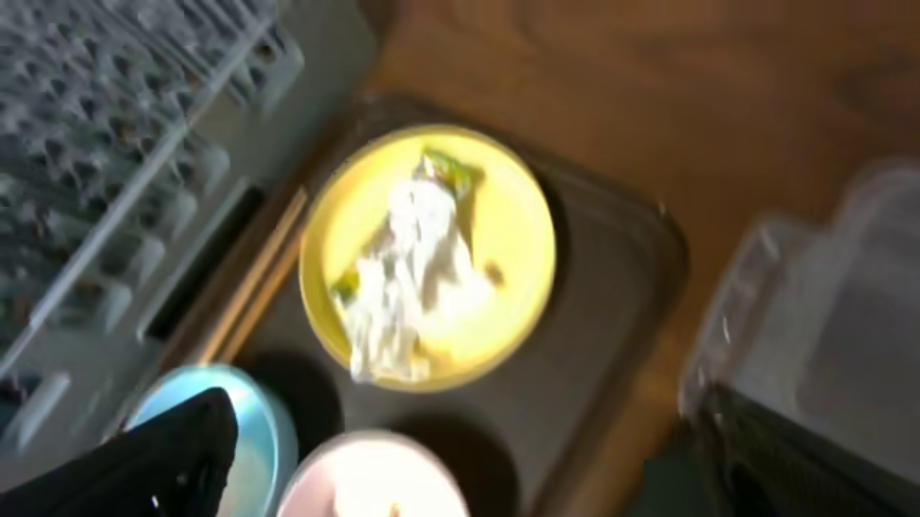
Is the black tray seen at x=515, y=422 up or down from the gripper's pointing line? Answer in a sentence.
It's down.
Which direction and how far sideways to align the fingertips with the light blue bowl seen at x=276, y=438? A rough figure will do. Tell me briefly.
From here, 0.11 meters to the left.
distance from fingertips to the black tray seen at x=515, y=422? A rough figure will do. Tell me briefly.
0.22 meters in a straight line.
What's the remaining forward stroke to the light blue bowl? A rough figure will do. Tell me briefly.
About 0.14 meters along the axis.
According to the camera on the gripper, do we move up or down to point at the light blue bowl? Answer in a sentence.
Shift down.
